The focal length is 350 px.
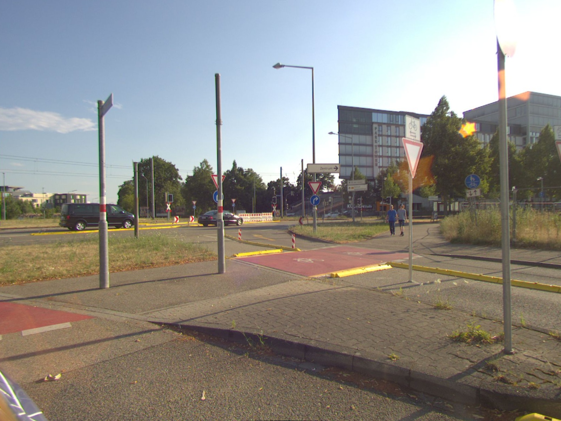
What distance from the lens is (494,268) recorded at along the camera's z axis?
8.39 meters

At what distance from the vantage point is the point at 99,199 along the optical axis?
6.66 metres

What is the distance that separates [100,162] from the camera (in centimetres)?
689

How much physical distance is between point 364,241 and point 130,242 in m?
10.7

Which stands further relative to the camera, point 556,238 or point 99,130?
point 556,238

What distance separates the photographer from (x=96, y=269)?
28.3 ft

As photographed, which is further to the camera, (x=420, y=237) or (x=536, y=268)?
(x=420, y=237)

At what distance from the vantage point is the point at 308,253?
39.6ft

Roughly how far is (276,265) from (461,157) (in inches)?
1455

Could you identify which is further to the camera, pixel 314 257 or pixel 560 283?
pixel 314 257

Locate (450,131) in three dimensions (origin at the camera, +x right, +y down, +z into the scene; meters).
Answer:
(19.57, -8.80, 40.08)

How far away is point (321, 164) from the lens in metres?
20.4

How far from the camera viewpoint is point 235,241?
1745 centimetres

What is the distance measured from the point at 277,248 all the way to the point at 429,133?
34717mm

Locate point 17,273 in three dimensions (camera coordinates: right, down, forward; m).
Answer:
(-6.01, 1.39, 8.04)

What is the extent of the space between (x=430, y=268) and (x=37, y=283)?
28.1 feet

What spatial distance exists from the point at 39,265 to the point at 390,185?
65.3 metres

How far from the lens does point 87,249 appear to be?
42.6ft

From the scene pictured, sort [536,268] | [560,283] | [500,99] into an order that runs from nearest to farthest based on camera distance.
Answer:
[500,99], [560,283], [536,268]

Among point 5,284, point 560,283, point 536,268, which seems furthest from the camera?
point 536,268

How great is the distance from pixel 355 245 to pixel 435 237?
4.67 metres

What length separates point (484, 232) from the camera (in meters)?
13.7

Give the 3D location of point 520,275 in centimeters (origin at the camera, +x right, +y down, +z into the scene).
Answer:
(517, 136, 748)
